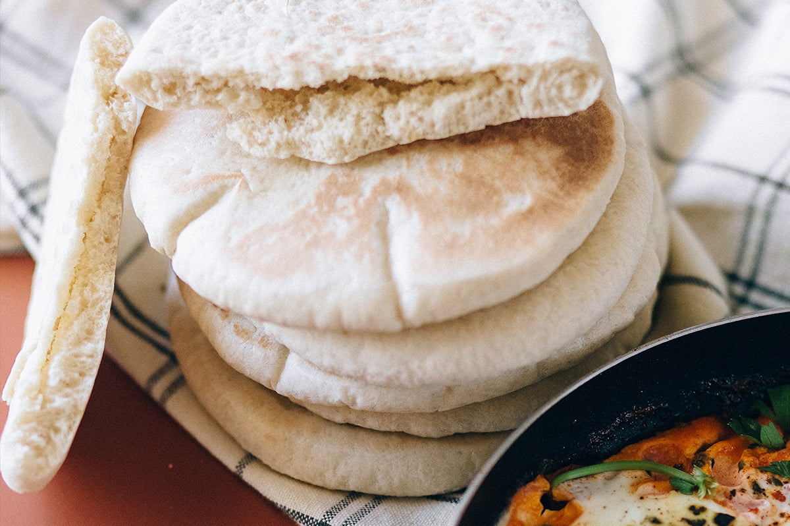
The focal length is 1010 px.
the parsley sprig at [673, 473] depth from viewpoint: 0.305 metres.
